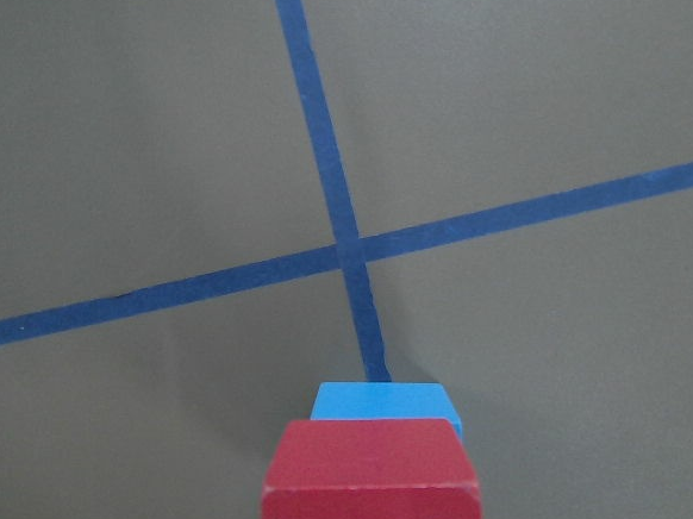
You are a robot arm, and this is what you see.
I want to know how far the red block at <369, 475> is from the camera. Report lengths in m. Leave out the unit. 0.136
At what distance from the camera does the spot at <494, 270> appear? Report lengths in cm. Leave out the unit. 22.4
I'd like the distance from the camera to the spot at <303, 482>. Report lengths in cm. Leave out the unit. 13.3
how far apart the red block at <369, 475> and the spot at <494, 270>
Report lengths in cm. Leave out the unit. 11.4
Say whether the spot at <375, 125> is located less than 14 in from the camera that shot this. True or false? true
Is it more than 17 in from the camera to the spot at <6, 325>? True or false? false
